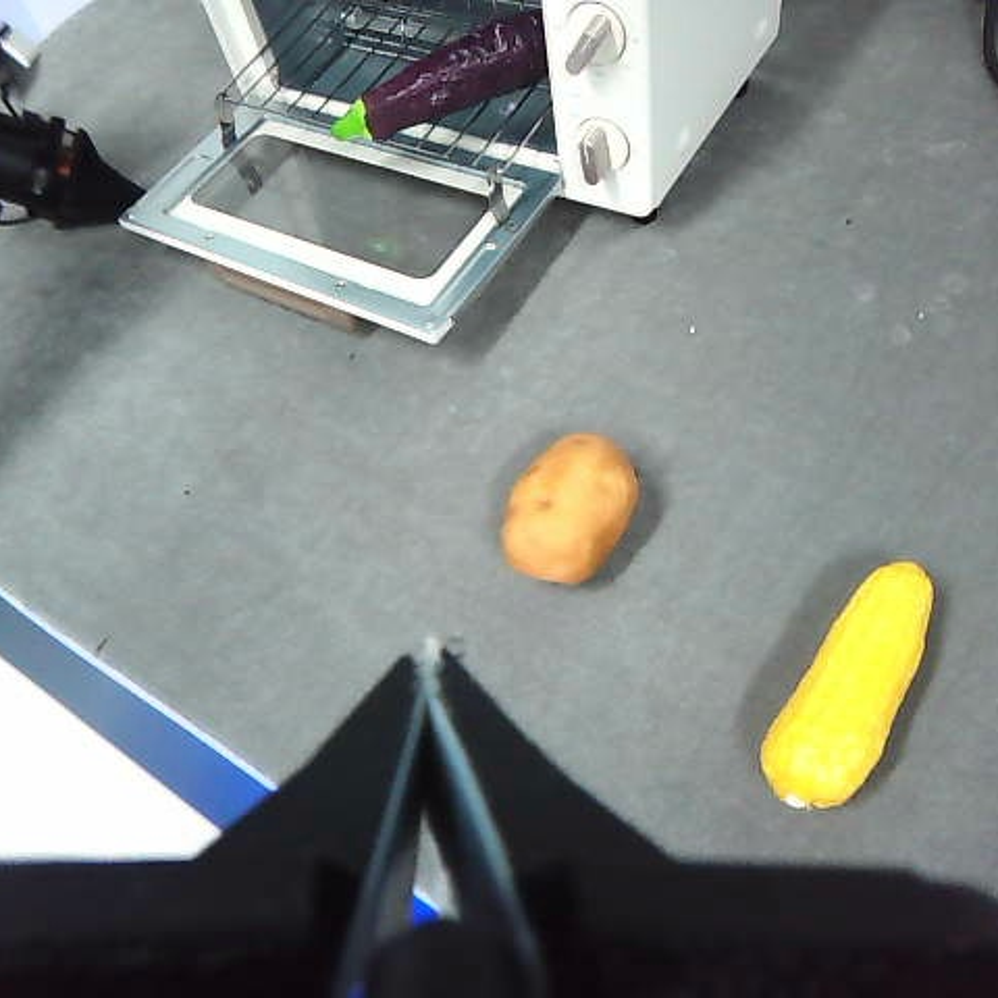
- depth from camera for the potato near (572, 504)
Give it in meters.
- 0.481 meters.
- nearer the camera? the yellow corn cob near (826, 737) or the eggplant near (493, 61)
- The yellow corn cob.
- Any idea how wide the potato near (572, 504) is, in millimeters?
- 61 millimeters.
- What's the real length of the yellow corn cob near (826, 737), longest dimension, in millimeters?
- 129 millimeters.
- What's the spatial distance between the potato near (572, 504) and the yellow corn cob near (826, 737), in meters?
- 0.158 meters.
